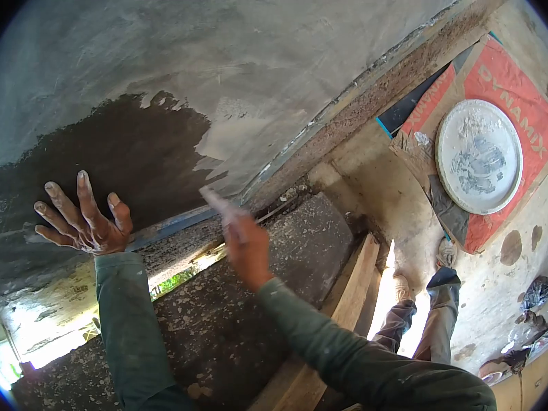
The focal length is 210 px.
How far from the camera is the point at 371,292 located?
77.5 cm

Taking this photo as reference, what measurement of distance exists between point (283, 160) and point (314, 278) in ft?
1.22

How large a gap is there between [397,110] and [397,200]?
19.81 inches

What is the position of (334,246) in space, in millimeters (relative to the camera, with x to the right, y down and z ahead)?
(240, 162, 803)

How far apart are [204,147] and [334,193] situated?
80.3 centimetres

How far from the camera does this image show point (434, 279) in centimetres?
69.4

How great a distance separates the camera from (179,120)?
0.20m

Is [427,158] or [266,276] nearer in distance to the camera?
[266,276]

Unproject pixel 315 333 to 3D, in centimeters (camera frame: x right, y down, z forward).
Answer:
(6.7, 21.0, 29.9)

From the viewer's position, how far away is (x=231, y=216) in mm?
366

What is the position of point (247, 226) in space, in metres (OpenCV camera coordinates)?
(-0.043, 0.035, 0.350)

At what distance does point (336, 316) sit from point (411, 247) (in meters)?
0.61

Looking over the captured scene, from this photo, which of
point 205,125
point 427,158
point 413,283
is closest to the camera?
point 205,125

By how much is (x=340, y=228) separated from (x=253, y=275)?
66.9cm

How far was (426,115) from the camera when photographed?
392 millimetres

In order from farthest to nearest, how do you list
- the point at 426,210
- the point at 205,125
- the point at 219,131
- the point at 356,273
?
the point at 426,210, the point at 356,273, the point at 219,131, the point at 205,125

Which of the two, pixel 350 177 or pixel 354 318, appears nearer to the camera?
pixel 354 318

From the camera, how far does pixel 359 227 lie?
94.6cm

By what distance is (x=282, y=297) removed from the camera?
34.3 centimetres

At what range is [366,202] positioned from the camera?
917 millimetres

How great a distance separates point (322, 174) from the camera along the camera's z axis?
98.7 cm

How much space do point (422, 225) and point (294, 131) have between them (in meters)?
0.76
